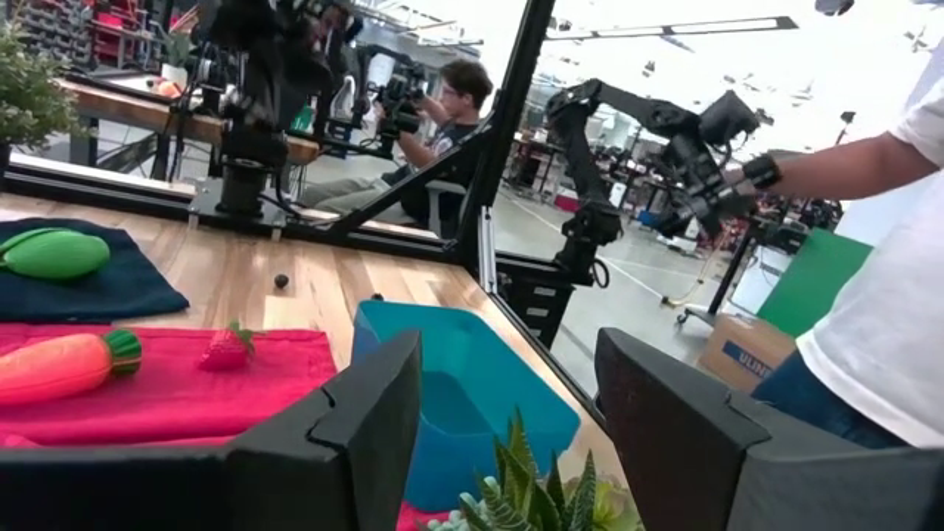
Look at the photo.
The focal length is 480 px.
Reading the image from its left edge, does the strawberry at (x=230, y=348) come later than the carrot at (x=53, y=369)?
yes

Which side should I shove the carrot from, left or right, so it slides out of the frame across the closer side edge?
right

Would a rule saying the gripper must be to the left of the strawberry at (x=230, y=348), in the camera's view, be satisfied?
no

